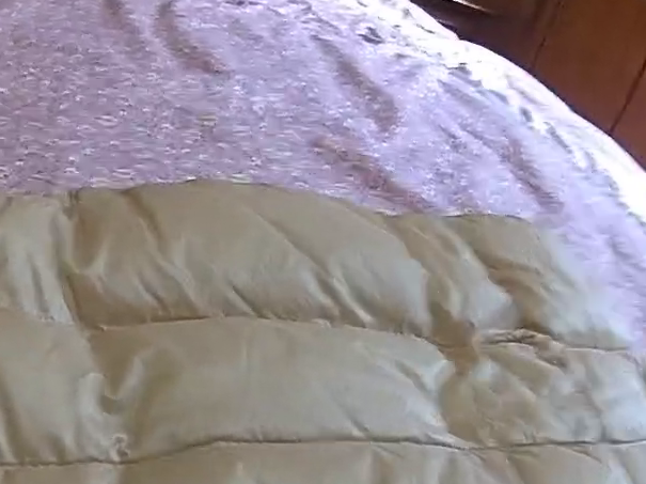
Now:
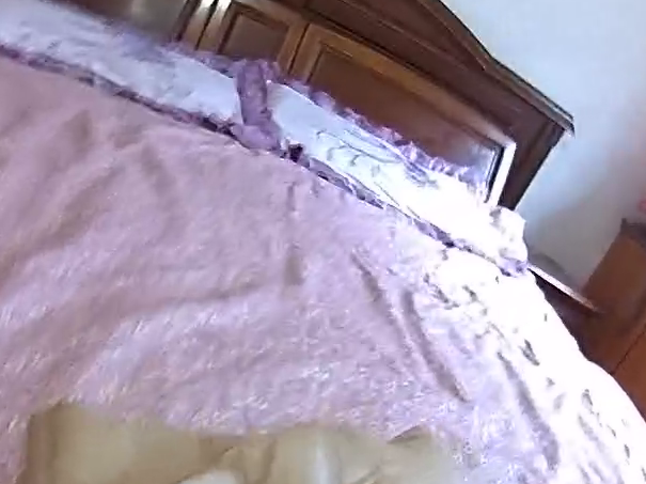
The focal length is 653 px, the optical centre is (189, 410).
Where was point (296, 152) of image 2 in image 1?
out of view
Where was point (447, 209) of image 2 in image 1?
out of view
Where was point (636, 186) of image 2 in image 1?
out of view
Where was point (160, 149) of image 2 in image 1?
out of view
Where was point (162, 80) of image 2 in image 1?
out of view
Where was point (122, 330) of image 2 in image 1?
out of view
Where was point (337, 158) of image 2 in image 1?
out of view
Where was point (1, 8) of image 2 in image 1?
out of view
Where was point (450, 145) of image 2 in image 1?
out of view
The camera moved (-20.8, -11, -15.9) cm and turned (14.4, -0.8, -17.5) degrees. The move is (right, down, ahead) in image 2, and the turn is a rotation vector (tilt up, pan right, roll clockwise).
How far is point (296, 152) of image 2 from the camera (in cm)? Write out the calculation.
Match in image 1: out of view, so can't triangulate
Depth by eye ≈ 126.1 cm
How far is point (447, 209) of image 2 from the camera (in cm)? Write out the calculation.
Match in image 1: out of view, so can't triangulate
Depth by eye ≈ 146.5 cm
